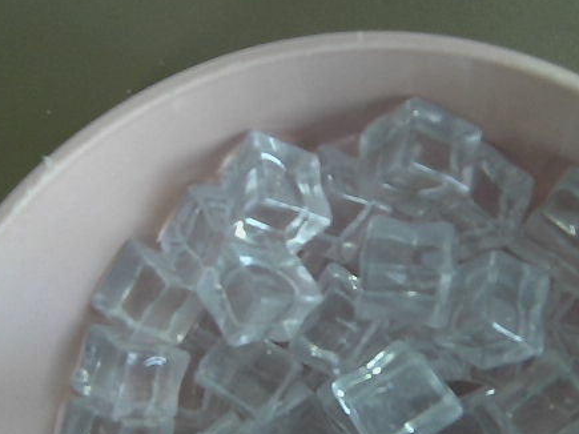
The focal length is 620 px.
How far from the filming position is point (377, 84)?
145mm

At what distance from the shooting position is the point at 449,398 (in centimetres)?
16.4

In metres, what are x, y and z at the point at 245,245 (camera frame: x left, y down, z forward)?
(0.012, 0.008, 0.166)

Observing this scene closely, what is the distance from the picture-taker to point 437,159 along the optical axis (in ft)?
0.520

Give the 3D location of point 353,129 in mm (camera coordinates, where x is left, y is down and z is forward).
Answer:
(-17, -23, 167)

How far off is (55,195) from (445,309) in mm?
102

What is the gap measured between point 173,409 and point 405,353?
69mm

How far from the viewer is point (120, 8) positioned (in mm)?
233

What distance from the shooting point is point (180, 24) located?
232 mm

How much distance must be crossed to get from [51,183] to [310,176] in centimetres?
6.6

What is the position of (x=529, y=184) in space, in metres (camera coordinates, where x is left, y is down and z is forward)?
(-0.063, -0.009, 0.162)

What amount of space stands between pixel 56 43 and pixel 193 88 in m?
0.124

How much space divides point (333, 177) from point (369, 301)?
0.036 metres

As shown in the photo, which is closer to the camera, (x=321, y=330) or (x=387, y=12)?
(x=321, y=330)

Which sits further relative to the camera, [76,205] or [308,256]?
[308,256]

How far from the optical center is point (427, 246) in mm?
168

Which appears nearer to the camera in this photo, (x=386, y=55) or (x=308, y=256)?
(x=386, y=55)

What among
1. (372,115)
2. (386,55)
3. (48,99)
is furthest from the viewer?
(48,99)

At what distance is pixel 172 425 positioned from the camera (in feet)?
0.580

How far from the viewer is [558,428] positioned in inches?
6.31

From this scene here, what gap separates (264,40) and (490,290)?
126mm

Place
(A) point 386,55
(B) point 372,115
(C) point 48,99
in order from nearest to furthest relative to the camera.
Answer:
(A) point 386,55
(B) point 372,115
(C) point 48,99

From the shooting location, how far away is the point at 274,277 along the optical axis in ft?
0.549
